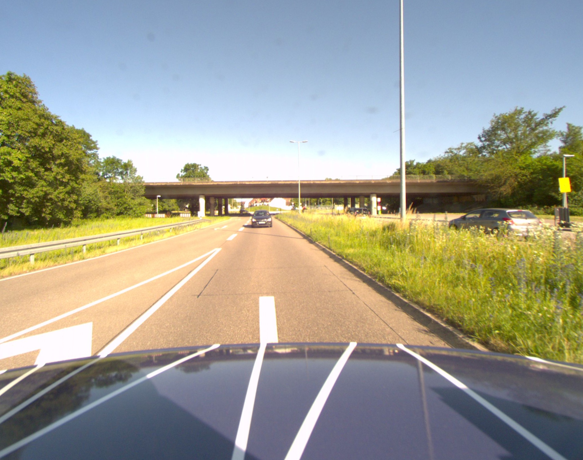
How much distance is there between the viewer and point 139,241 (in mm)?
13036

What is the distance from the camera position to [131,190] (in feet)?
144

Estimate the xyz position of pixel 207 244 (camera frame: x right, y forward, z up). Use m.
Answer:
(-4.17, 12.59, -0.72)

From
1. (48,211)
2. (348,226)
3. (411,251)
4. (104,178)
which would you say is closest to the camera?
(411,251)

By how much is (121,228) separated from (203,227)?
679 centimetres

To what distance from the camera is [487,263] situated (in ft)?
17.9

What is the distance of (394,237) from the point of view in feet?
28.1

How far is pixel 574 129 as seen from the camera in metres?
48.5

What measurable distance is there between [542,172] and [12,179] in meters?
62.2

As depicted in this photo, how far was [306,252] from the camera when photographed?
33.0 feet

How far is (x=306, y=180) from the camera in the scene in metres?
50.0

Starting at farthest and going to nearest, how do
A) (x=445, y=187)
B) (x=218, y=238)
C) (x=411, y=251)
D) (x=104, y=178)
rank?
(x=445, y=187) → (x=104, y=178) → (x=218, y=238) → (x=411, y=251)

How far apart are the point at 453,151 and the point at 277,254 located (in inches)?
3627

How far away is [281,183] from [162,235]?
35614 millimetres

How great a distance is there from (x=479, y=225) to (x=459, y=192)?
54.6 metres

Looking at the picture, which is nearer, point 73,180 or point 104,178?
point 73,180

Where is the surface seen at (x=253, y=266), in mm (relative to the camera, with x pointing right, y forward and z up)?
(-1168, 7868, -1053)

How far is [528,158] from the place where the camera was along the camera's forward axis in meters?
43.4

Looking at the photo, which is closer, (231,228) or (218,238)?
(218,238)

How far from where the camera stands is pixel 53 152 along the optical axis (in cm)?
1502

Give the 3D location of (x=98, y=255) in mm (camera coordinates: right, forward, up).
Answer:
(-7758, 9929, -1018)

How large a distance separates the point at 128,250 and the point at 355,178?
43.9m

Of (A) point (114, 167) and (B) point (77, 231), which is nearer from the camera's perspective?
(B) point (77, 231)
